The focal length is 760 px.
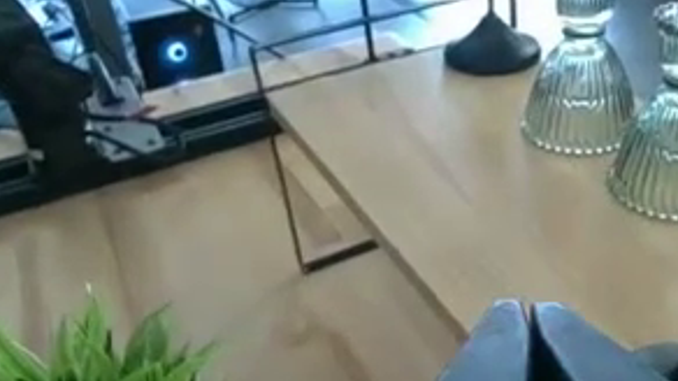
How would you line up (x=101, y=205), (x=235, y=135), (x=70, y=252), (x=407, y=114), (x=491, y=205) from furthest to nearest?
(x=235, y=135) > (x=101, y=205) > (x=70, y=252) > (x=407, y=114) > (x=491, y=205)

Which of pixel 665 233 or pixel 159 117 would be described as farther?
pixel 159 117

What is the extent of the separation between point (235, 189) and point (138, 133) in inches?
5.08

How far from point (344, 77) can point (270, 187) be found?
0.676 feet

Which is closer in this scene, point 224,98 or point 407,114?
point 407,114

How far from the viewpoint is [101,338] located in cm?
33.8

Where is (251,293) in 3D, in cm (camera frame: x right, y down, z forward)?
(-6.2, 7.7, 57.6)

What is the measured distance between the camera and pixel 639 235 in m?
0.336

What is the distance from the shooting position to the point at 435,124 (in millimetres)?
453

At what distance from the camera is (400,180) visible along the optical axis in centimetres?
40.5

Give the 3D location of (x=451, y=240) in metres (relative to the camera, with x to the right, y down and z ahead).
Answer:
(0.054, 0.024, 0.354)

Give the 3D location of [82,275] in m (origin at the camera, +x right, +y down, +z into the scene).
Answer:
(-0.196, 0.067, 0.628)

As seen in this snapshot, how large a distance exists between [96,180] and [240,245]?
0.189m

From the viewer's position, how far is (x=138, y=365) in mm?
333

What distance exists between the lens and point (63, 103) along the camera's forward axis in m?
0.706

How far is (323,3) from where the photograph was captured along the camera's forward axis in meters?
3.508

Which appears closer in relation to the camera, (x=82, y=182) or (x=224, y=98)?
(x=82, y=182)

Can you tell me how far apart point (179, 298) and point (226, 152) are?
0.223 meters

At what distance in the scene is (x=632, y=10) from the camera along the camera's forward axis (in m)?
3.151

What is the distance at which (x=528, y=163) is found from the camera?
0.401 meters

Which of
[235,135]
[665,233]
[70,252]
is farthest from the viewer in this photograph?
[235,135]

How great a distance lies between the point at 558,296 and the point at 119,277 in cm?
40.3

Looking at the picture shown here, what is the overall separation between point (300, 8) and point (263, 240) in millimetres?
2981
